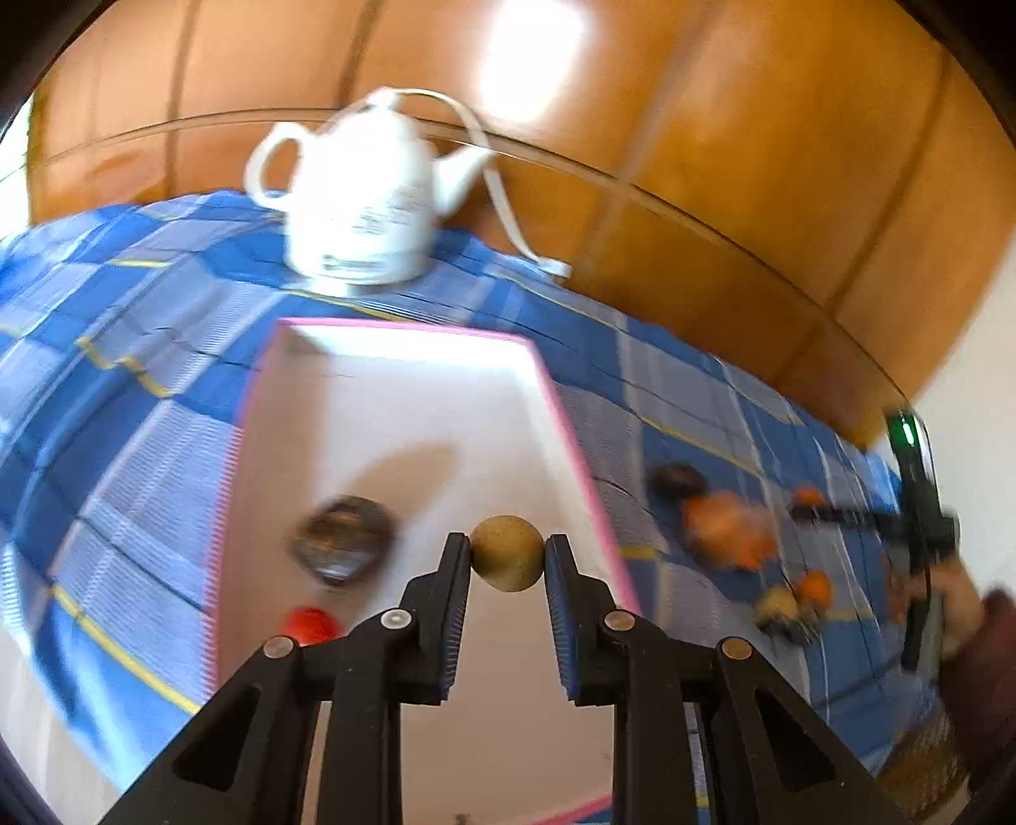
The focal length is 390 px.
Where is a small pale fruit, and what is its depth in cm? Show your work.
Location: (506, 542)
Opposite edges: (506, 515), (506, 591)
Size in the image = 591 − 515 = 76 px
True size ≈ 2.4 cm
Depth = focal length × true size / size in the image = 390 × 2.4 / 76 = 12.3 cm
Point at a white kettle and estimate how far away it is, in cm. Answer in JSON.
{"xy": [365, 202], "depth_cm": 26.5}
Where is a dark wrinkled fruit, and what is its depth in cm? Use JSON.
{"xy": [347, 537], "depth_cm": 15.0}
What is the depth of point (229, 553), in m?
0.137
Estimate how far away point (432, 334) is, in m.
0.275
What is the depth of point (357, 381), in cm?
25.1
